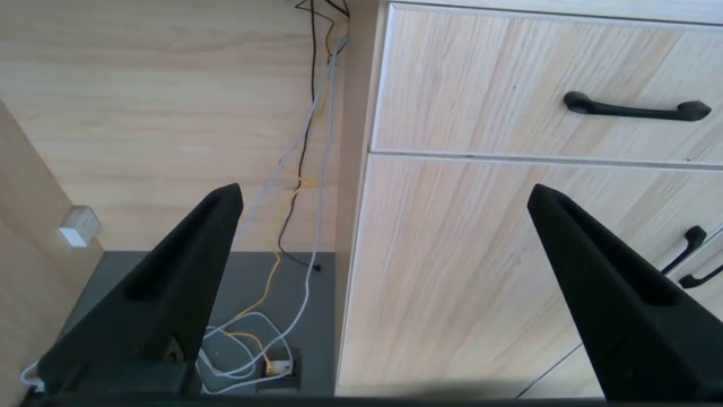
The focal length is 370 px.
Q: Figure out the depth difference between the point at <409, 360> and the closer cabinet door at <475, 260>
In millimeters, please.
A: 213 millimetres
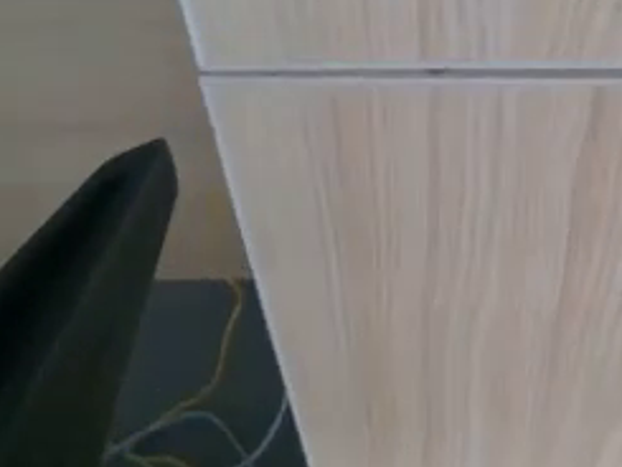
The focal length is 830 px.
Q: Figure out the depth difference between the point at <267, 440> and the closer point at <74, 384>
In millimeters, please.
A: 1061 millimetres
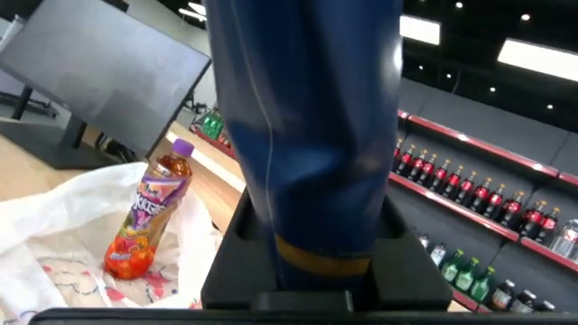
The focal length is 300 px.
Q: Figure out the depth difference between the point at <416, 150> and the closer bag at <54, 244>
In millimeters, please.
A: 1640 millimetres
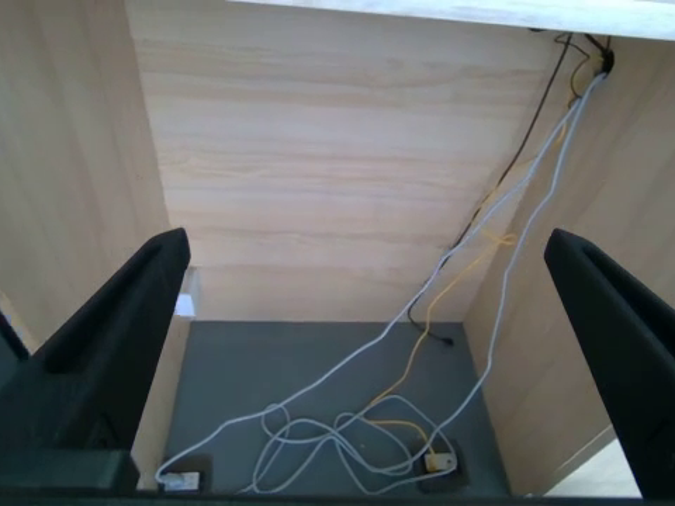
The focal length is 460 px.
Q: Figure out the depth difference between the point at <266, 472> and the closer point at <457, 65>
In millimeters, please.
A: 206 millimetres
